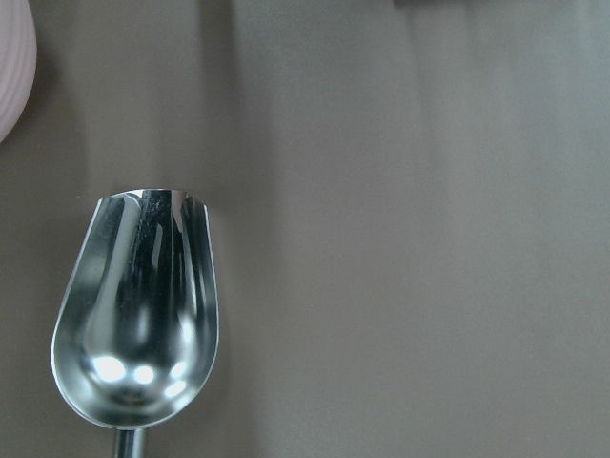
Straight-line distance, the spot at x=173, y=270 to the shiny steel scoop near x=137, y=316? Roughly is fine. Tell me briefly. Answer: Between the spot at x=173, y=270 and the shiny steel scoop near x=137, y=316, the distance is 0.03 m.
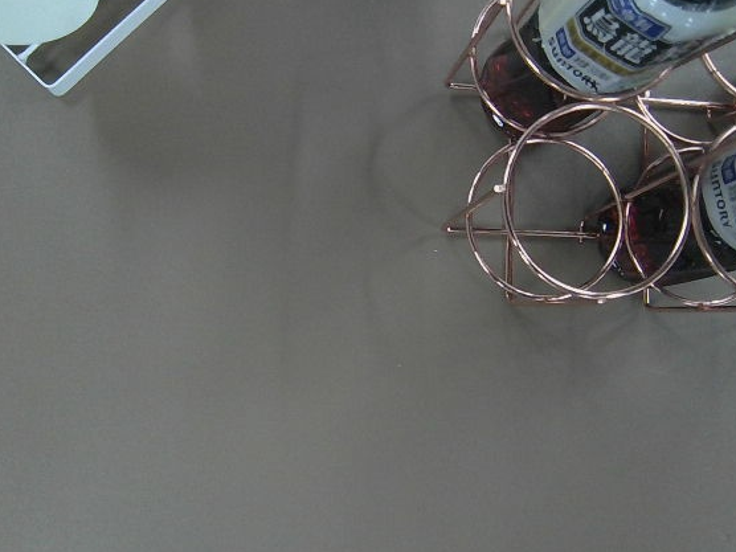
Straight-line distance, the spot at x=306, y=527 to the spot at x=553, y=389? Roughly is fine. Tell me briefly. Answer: Between the spot at x=306, y=527 and the spot at x=553, y=389, the distance is 0.17 m.
